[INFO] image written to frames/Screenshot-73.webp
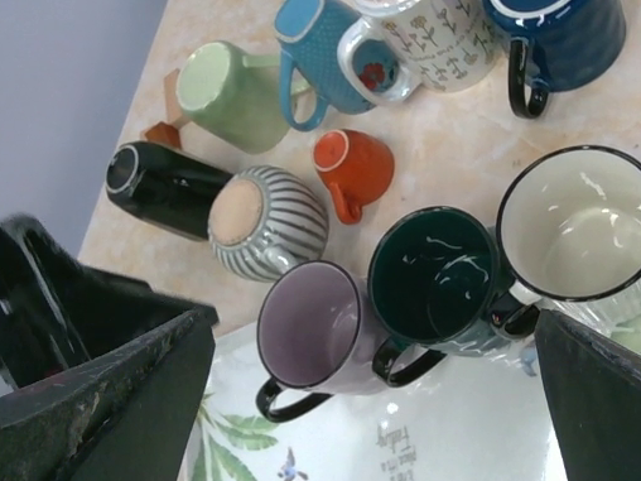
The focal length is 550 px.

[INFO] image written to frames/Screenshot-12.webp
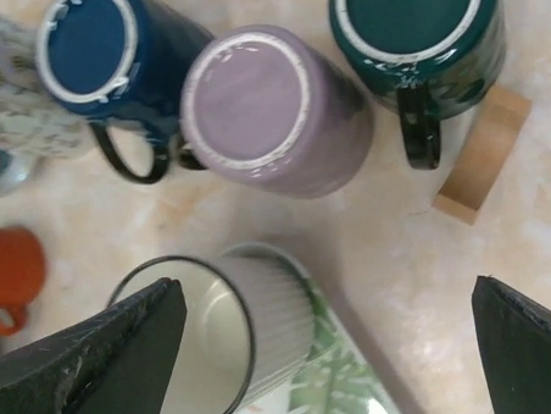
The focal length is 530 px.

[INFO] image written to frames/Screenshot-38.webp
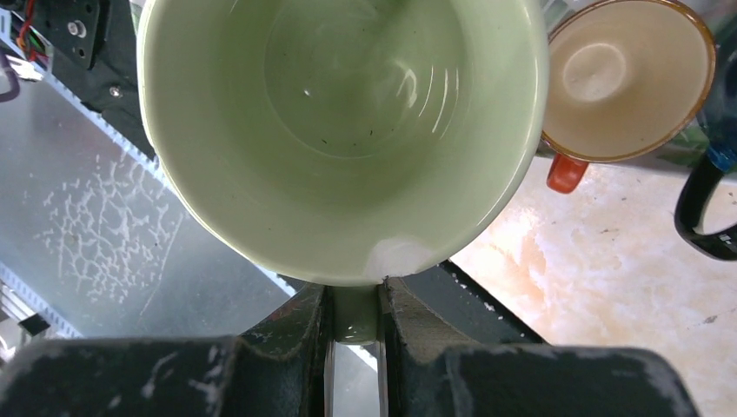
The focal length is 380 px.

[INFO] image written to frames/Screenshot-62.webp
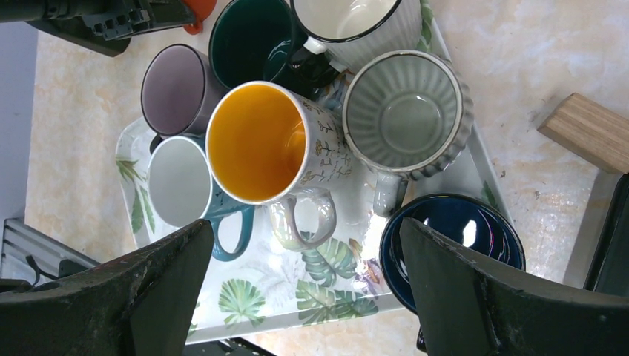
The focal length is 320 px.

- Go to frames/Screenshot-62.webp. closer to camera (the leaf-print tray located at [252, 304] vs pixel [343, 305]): Pixel [343, 305]
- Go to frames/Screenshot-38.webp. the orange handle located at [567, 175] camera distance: 17.1 cm
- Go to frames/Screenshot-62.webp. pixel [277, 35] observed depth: 32.4 cm
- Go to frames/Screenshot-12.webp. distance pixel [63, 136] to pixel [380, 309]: 25.3 cm
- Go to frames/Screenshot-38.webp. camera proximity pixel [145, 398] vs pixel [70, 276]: Pixel [145, 398]
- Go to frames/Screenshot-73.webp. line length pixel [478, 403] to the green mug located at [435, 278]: 9.5 cm
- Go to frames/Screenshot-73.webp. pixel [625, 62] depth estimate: 38.4 cm
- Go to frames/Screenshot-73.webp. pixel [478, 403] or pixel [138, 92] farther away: Pixel [138, 92]
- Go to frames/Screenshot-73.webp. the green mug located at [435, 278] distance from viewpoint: 40.1 cm
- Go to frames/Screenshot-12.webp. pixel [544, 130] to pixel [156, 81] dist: 22.9 cm
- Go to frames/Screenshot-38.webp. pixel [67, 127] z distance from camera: 37.5 cm
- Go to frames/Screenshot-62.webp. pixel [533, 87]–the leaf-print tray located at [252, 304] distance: 35.9 cm
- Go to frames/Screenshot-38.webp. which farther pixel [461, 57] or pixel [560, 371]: Pixel [461, 57]
